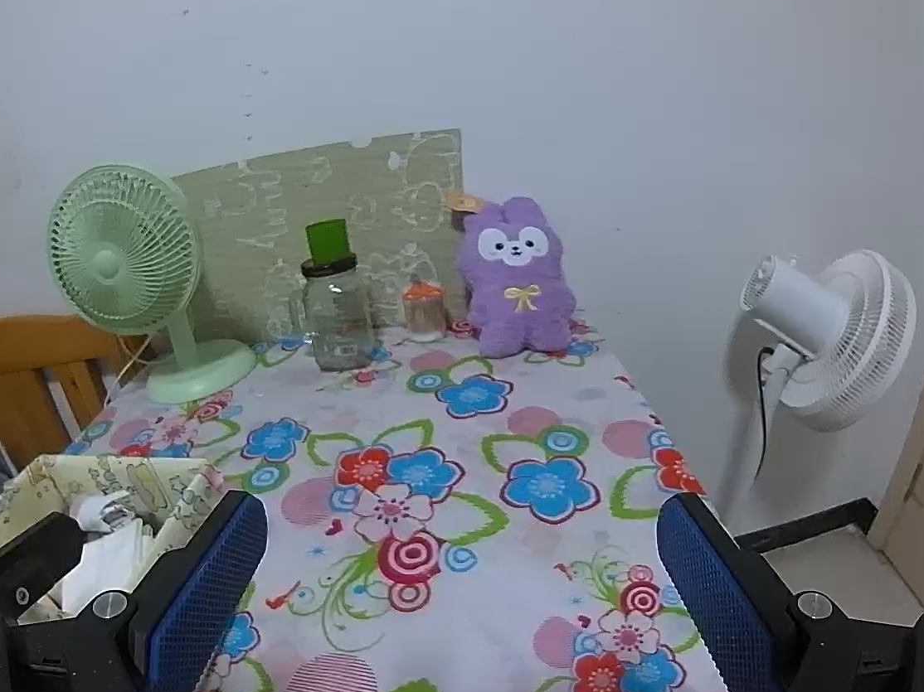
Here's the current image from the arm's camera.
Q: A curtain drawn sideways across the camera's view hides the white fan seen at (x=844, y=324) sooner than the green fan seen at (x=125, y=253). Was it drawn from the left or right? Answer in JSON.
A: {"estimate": "right"}
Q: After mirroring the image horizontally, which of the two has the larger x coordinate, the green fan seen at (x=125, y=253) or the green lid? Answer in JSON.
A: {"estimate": "the green fan"}
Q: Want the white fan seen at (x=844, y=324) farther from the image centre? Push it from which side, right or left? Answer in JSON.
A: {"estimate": "left"}
